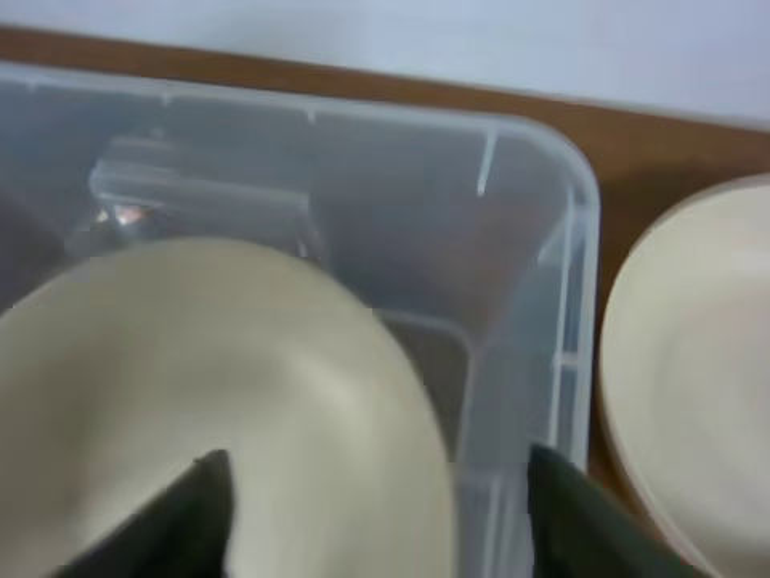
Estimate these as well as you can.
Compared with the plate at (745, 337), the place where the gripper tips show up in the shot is lower.
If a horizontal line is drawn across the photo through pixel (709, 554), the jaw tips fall above it.
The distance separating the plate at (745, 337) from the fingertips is 25.8 centimeters.
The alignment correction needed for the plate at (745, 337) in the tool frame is 19.3 centimeters right and 6.3 centimeters down.
